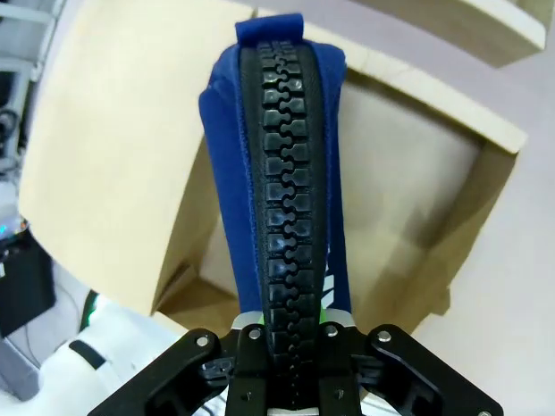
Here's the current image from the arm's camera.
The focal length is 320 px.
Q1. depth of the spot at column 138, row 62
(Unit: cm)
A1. 20.2 centimeters.

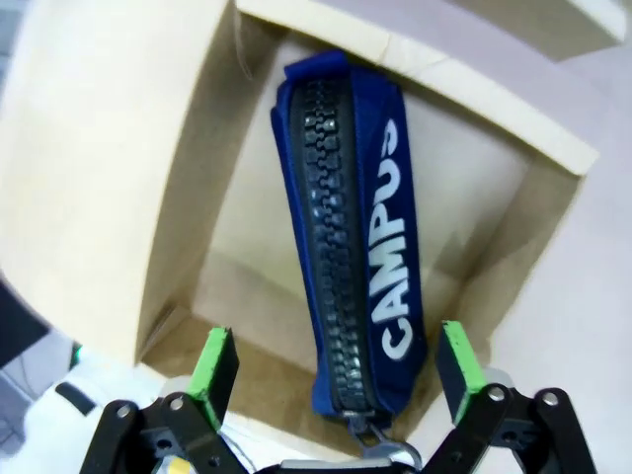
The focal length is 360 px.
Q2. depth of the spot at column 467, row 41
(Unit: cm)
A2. 19.3 centimeters.

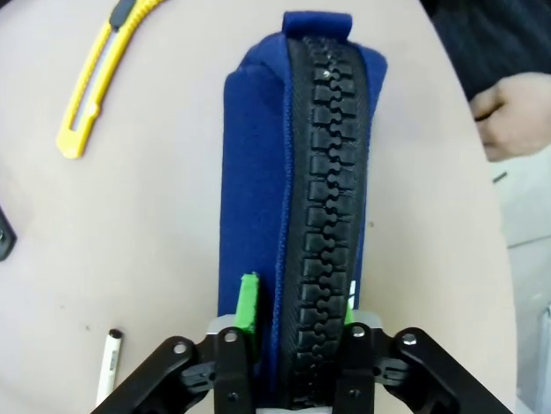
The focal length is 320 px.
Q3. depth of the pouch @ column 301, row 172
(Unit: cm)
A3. 9.7 centimeters.

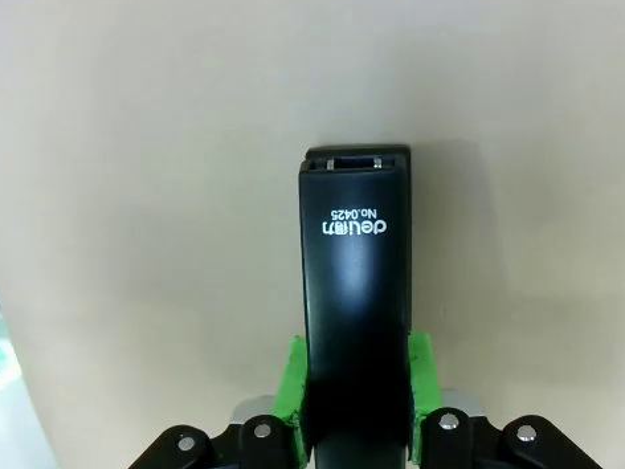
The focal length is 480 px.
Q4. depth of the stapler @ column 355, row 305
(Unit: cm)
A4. 12.2 centimeters.

